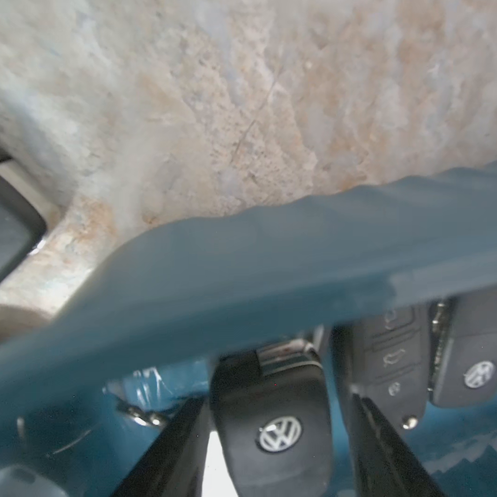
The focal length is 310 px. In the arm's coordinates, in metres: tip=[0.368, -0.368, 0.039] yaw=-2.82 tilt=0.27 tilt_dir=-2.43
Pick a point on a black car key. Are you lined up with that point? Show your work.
Black car key: pixel (276, 421)
Where the gripper would land: (281, 408)
Offset right in the picture ≈ -0.003 m
Offset up in the picture ≈ 0.005 m (measured parallel to the ground, though from here the point appears below the landing spot)
Picture right, in the arm's axes = (cos(yaw), sin(yaw)) = (cos(-2.82), sin(-2.82)) = (-0.949, -0.316)
Picture up, in the arm's axes = (-sin(yaw), cos(yaw)) = (0.316, -0.949)
Move = offset right × picture right + offset up × picture up = -0.003 × (-0.949, -0.316) + 0.005 × (0.316, -0.949) = (0.004, -0.004) m
New position = tip + move = (0.368, -0.368) + (0.004, -0.004) = (0.372, -0.372) m
Distance to move = √(0.004² + (-0.004)²) = 0.006 m
Lined up (within 0.02 m)? 0.006 < 0.02, so yes
